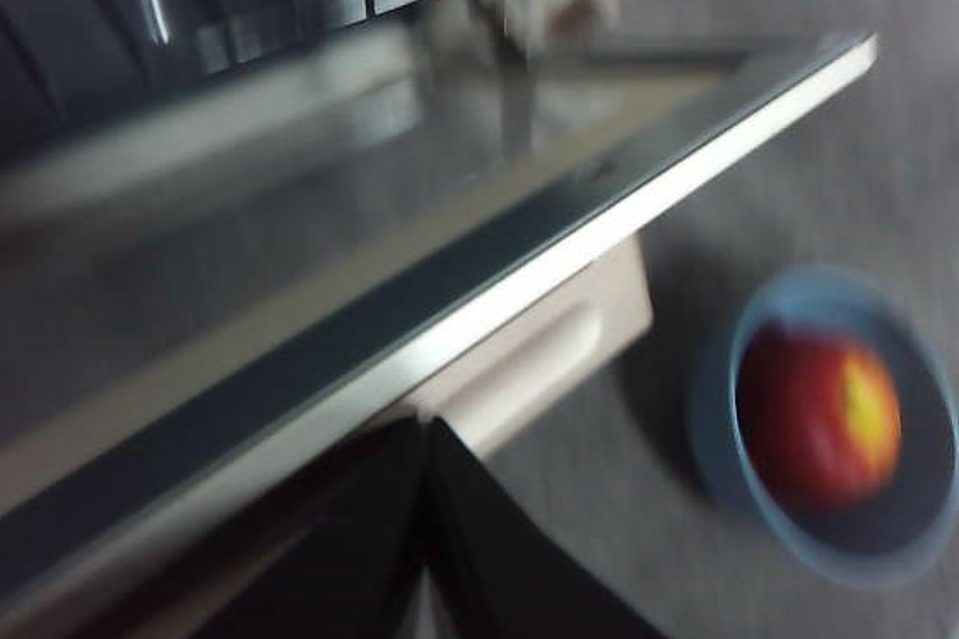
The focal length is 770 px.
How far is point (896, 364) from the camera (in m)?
0.35
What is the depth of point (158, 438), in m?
0.11
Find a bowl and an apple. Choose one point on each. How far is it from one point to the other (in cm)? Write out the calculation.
Bowl: at (720, 441), depth: about 31.6 cm
Apple: at (823, 412), depth: about 30.2 cm
Difference in the image plane: about 3.7 cm
Depth difference = 31.6 - 30.2 = 1.4 cm
Total distance = sqrt(difference in the image plane^2 + depth difference^2) = sqrt(3.7^2 + 1.4^2) = 4.0 cm
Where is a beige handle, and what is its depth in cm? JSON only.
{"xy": [547, 352], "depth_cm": 15.0}
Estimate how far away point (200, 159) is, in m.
0.29
